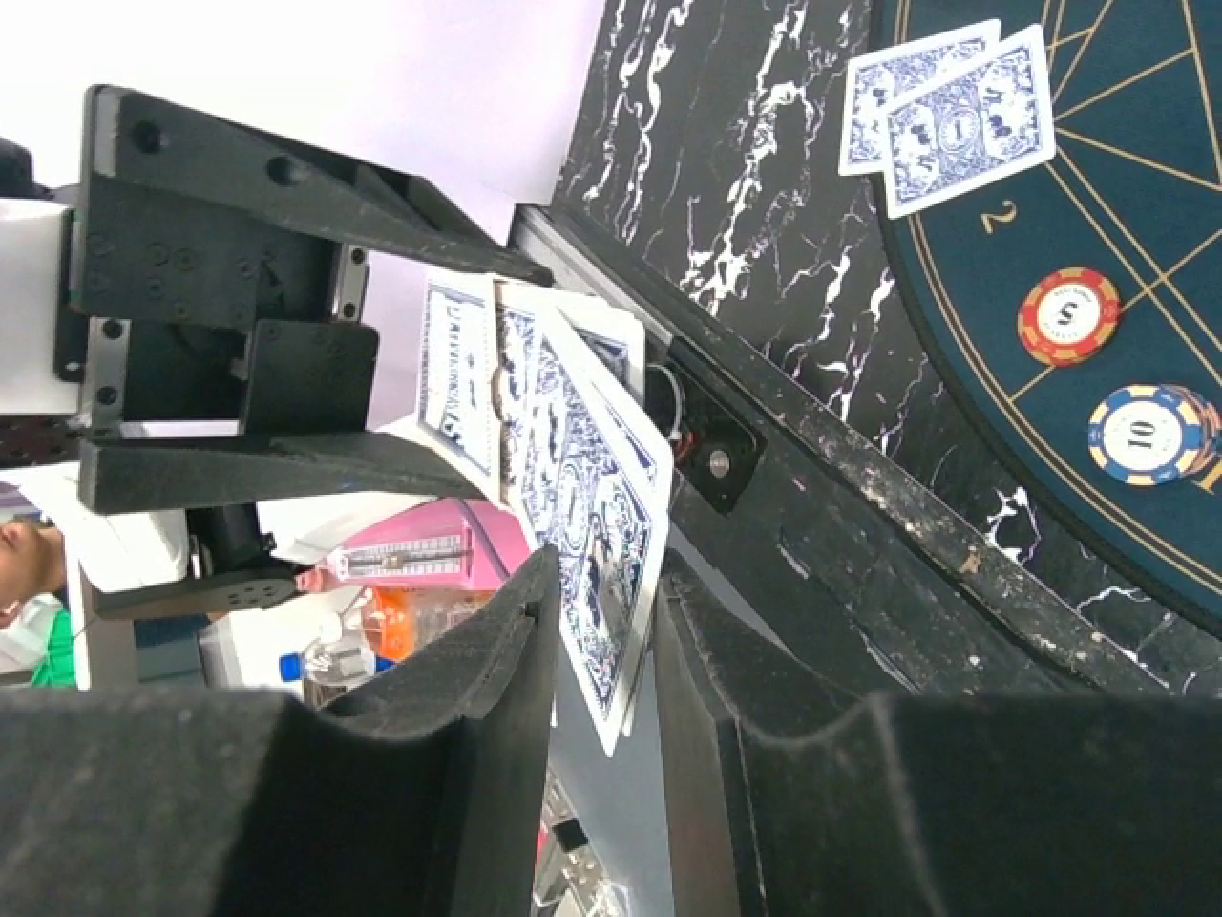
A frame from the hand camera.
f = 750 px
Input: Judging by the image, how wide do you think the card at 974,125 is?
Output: 84 millimeters
